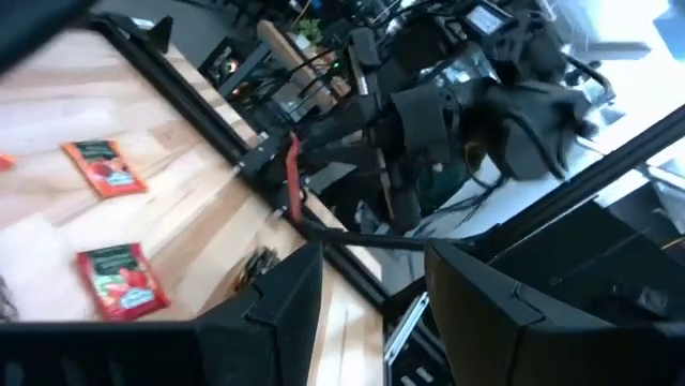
[request] Would pulling the red tea sachet at (x=96, y=156) to the right bring it closer to the centre of the photo? Answer in JSON.
[reply] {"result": "yes"}
[request] Counting pixel rows from the top of the image, which of the red tea sachet at (x=96, y=156) or the red strawberry sachet at (x=115, y=268) has the higher row index? Answer in JSON.
[reply] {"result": "the red strawberry sachet"}
[request] Which half of the picture (right or left) would you mask so that the red tea sachet at (x=96, y=156) stays visible? Answer in JSON.
[reply] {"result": "right"}
